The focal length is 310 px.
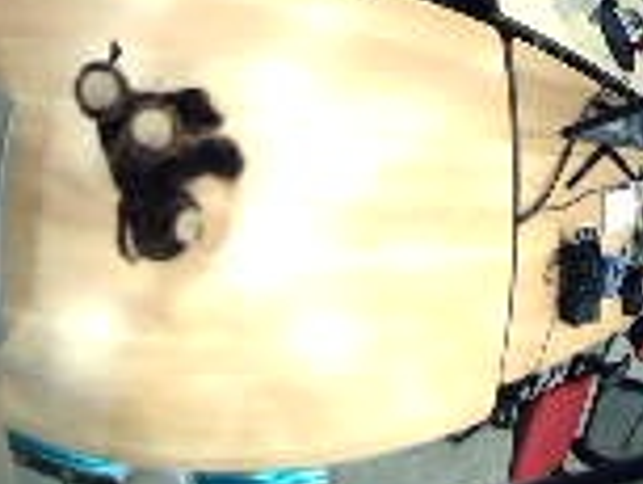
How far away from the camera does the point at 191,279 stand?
1.238 ft

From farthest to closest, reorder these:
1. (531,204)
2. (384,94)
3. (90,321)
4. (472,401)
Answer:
(531,204), (472,401), (384,94), (90,321)

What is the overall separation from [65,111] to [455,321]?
24.49 inches

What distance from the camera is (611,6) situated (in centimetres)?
62.2

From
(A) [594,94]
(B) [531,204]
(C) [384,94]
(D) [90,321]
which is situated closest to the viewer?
(D) [90,321]

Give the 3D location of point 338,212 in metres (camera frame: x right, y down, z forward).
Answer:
(0.022, -0.037, 0.415)

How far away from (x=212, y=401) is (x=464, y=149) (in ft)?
1.687

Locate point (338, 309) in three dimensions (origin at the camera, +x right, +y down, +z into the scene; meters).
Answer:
(0.021, 0.090, 0.432)

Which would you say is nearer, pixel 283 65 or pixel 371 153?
pixel 283 65

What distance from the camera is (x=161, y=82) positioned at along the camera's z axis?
0.331 meters

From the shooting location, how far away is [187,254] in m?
0.372

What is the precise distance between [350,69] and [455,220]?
0.279 metres

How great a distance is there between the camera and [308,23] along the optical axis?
366 millimetres

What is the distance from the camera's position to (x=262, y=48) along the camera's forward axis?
35.6 centimetres

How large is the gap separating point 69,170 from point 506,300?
26.70 inches

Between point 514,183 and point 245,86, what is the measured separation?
54.6cm

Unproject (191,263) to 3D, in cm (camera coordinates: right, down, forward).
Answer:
(-15.4, 3.1, 37.5)

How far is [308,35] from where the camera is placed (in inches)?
14.52

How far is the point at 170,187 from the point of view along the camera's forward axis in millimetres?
304

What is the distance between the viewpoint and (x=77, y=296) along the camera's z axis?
0.342 metres

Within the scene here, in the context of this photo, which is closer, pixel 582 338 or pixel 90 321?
pixel 90 321

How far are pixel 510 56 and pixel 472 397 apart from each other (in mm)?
687

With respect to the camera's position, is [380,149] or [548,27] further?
[548,27]
